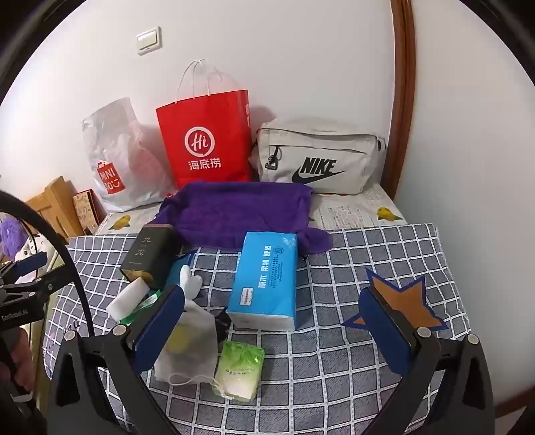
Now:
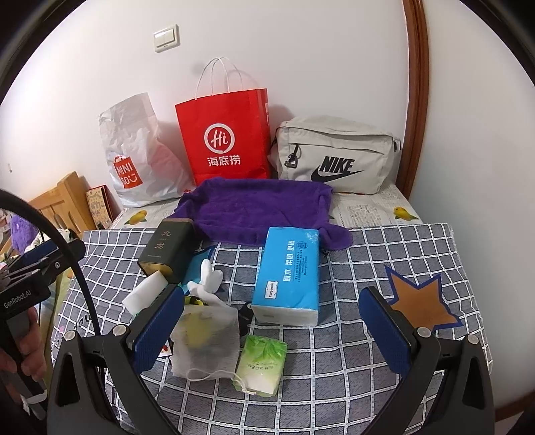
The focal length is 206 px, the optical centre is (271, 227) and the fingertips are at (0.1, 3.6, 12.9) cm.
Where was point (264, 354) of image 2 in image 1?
[241, 360]
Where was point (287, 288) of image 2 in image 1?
[262, 295]
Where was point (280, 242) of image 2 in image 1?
[256, 247]
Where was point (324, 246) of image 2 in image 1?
[303, 249]
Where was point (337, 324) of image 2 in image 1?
[314, 330]
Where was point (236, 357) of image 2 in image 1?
[215, 362]
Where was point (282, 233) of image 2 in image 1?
[258, 238]
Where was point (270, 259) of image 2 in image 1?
[246, 265]
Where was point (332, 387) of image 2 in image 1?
[310, 392]
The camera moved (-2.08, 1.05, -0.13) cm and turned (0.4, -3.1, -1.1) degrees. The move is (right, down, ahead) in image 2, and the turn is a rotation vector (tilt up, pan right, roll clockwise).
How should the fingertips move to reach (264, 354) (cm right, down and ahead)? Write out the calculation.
Match in image 1: (241, 360)
Lens distortion: too large to triangulate
Depth by eye ≈ 22.2 cm
Right of the camera ≈ -0.9 cm
Down from the camera ≈ 15.8 cm
Offset = (right, down, depth) - fingertips = (-0.9, 15.8, 22.2) - (0.1, 3.6, 12.9) = (-1.0, 12.2, 9.3) cm
Between the fingers? no
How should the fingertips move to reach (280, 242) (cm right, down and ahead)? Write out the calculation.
Match in image 1: (256, 247)
Lens distortion: small
With the camera's turn undone = (256, 247) rotated by (-0.4, 3.1, 1.1) degrees = (267, 248)
Shift in x = 267 - 280 = -13 px
Pixels from centre = 267 - 271 = -4 px
Depth = (focal length * move right - pixels from centre * move ahead) / shift = (206 * (-2.08) - (-4) * (-0.13)) / (-13) = (-428.48 - 0.52) / (-13) = -429 / (-13) = 33.0 cm
Right of the camera = (x - centre x) * depth / focal length = (280 - 271) * 33.0 / 206 = 1.4 cm
Down from the camera = (y - centre y) * depth / focal length = (242 - 227) * 33.0 / 206 = 2.4 cm
Offset = (right, down, depth) - fingertips = (1.4, 2.4, 33.0) - (0.1, 3.6, 12.9) = (1.3, -1.2, 20.1) cm
Between the fingers? no
